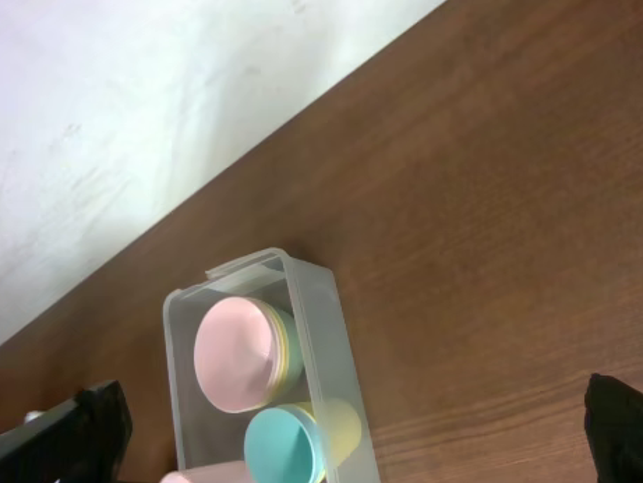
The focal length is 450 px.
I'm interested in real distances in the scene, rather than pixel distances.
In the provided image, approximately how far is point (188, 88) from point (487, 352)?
408mm

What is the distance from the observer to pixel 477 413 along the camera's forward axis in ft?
1.32

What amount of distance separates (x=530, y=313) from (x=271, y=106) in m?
0.38

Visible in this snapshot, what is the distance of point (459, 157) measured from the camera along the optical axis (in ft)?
1.47

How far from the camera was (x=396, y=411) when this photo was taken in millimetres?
446

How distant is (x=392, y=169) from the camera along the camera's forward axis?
0.49 metres

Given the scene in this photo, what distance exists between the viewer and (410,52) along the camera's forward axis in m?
0.50

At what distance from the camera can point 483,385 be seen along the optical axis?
1.319 ft

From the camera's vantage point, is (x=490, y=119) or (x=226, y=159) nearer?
(x=490, y=119)

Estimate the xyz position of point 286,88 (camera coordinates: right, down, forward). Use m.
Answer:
(-0.041, -0.181, 0.539)

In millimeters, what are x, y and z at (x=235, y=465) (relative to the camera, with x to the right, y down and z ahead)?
(-85, 222, 454)

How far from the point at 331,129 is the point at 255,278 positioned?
0.20 m

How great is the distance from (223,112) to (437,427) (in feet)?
1.37

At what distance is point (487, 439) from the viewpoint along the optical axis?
0.39 metres

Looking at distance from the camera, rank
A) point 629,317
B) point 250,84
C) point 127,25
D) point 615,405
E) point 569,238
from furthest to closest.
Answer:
point 250,84, point 127,25, point 569,238, point 629,317, point 615,405

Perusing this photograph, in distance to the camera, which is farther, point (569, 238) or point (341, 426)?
point (341, 426)

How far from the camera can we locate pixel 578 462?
13.79 inches

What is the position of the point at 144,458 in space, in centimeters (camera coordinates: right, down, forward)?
(-25.1, 30.8, 65.5)

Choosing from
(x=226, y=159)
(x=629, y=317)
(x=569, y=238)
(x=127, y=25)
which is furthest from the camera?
(x=226, y=159)

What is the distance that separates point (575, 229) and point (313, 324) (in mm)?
249

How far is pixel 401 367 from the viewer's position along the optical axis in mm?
451

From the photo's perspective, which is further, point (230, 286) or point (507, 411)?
point (230, 286)

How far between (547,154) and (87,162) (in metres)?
0.51
